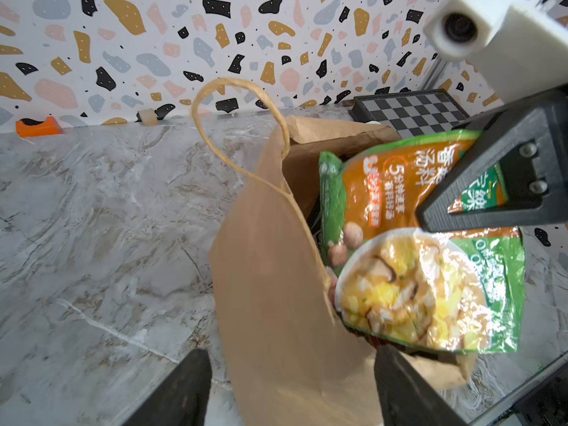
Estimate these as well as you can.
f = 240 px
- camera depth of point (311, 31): 57.7cm.
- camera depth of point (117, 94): 53.7cm.
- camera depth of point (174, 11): 46.5cm.
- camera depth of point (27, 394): 30.5cm.
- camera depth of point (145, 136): 54.4cm.
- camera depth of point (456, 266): 13.6cm.
